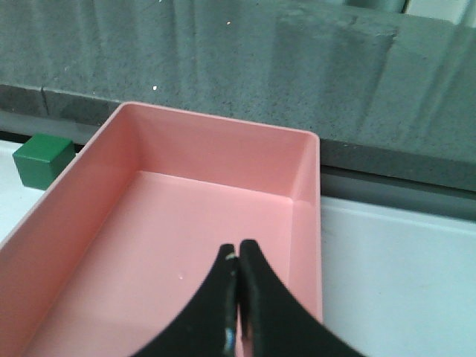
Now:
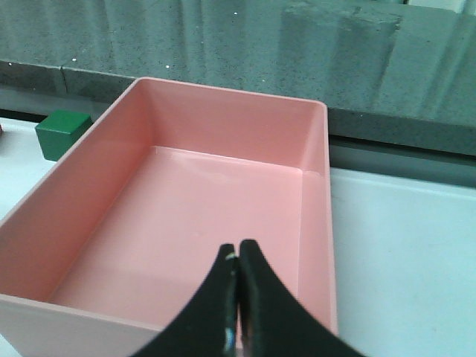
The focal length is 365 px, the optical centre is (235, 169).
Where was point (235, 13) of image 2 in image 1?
[228, 23]
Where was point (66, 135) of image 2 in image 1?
[46, 164]
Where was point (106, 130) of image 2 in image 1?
[86, 165]
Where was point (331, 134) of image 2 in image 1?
[323, 165]
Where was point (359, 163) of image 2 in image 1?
[351, 192]
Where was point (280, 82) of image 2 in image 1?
[272, 107]
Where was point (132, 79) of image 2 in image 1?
[117, 104]
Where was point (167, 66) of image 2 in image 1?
[155, 87]
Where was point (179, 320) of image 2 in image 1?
on the gripper
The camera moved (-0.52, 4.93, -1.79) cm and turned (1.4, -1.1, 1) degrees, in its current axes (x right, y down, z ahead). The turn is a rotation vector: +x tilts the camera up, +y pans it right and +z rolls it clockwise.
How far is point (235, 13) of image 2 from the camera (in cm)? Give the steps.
Same point in image 1: (228, 23)
Lens distortion: small
Without the rotation = (228, 23) rotated by (-1.4, 1.1, -1) degrees = (233, 33)
Parallax in y = 33 - 13 = 20 px
Pixels from centre = 33 - 169 = -136 px
Depth = (focal length · move down - pixels from centre · move ahead) / parallax = (365 · 4.93 - (-136) · (-1.79)) / 20 = (1799.45 - 243.44) / 20 = 1556.01 / 20 = 77.8 cm
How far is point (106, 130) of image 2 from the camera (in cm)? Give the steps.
Same point in image 1: (86, 165)
Lens distortion: small
Without the rotation = (86, 165) rotated by (-1.4, 1.1, -1) degrees = (94, 176)
Parallax in y = 176 - 130 = 46 px
Pixels from centre = 176 - 169 = 7 px
Depth = (focal length · move down - pixels from centre · move ahead) / parallax = (365 · 4.93 - 7 · (-1.79)) / 46 = (1799.45 - (-12.53)) / 46 = 1811.98 / 46 = 39.4 cm
